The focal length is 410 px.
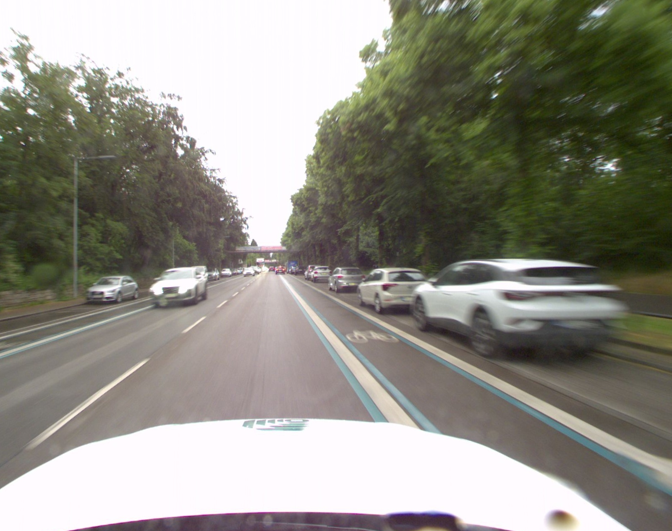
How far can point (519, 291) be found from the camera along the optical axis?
6645 millimetres

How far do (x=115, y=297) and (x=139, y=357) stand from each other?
15209 millimetres

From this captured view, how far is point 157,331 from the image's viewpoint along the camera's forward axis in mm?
9293

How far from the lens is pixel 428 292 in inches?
370

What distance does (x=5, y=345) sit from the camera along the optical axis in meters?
8.15

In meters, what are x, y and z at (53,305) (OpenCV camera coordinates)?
(-13.64, 1.94, 17.71)

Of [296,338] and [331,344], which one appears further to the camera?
[296,338]

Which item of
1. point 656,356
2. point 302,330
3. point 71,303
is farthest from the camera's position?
point 71,303

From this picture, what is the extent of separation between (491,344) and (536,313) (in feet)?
2.84

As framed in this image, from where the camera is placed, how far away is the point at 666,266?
54.0ft

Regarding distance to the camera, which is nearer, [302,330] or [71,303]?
[302,330]

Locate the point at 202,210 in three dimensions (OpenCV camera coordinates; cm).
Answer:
(-1358, -542, 3922)

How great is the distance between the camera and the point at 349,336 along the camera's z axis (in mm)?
8736

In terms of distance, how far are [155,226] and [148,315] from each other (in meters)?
21.5

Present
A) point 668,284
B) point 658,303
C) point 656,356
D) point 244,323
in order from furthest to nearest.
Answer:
point 668,284 → point 658,303 → point 244,323 → point 656,356

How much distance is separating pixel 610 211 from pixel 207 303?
17.1 m

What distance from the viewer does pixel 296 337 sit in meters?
8.66

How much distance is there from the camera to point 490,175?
23.3 m

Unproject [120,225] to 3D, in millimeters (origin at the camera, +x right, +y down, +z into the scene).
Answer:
(-16070, -2905, 27938)

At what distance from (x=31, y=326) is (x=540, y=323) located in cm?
1358

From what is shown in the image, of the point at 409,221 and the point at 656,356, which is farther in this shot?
the point at 409,221

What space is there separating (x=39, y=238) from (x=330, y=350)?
68.4 feet

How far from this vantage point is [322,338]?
856 centimetres
